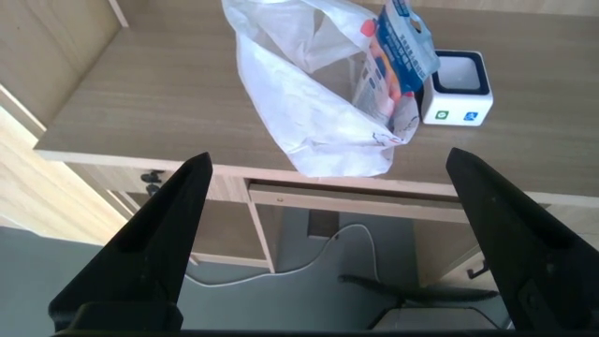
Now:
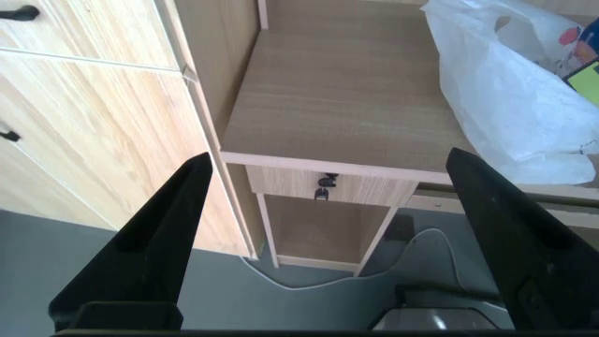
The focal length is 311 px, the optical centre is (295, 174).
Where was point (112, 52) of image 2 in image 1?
out of view
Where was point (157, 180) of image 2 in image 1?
[26, 178]
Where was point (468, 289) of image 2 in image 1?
[385, 284]
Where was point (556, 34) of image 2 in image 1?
[355, 25]
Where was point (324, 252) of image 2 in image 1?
[235, 248]
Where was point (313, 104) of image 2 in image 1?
[143, 101]
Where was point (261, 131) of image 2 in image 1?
[81, 128]
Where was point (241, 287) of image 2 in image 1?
hidden
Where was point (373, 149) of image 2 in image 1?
[185, 144]
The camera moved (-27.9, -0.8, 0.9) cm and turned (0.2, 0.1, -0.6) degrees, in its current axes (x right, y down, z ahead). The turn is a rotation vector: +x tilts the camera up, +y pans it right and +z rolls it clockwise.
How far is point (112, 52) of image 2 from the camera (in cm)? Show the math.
In image 1: out of view, so can't triangulate
Depth by eye ≈ 37.8 cm
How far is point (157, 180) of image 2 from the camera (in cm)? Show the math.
In image 1: (26, 178)
Lens distortion: small
Corrected for the turn = (26, 178) rotated by (-0.2, -0.1, 0.6) degrees = (25, 176)
Parallax in x = 25 - 157 = -132 px
Pixels from centre = 25 - 295 = -270 px
Depth = (focal length · move right - pixels from centre · move ahead) / parallax = (311 · (-27.9) - (-270) · 0.9) / (-132) = (-8676.9 - (-243)) / (-132) = -8433.9 / (-132) = 63.9 cm
